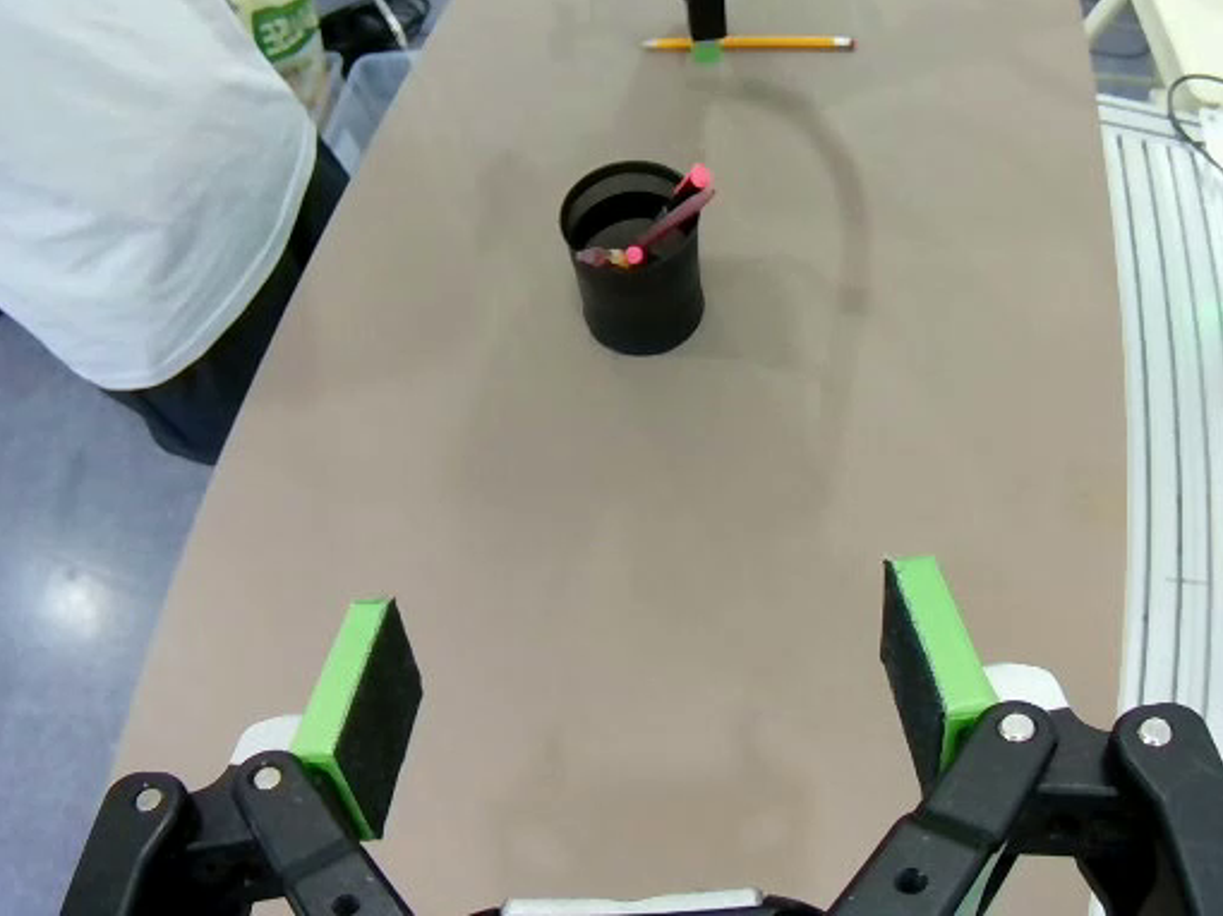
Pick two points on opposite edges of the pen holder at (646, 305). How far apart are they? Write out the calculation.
Physical size ≈ 12.4 cm
Edges: (614, 166), (664, 351)
Apparent size = √((664 − 614)² + (351 − 166)²) = 192 px
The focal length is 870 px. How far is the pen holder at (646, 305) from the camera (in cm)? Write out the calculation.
Distance = focal length × physical size ÷ apparent size = 870 × 12.4 ÷ 192 = 56.2 cm
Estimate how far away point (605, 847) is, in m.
0.426
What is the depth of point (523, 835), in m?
0.433
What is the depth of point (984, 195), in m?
0.615
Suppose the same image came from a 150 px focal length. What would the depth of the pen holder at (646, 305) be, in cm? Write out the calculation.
Distance = focal length × physical size ÷ apparent size = 150 × 12.4 ÷ 192 = 9.7 cm
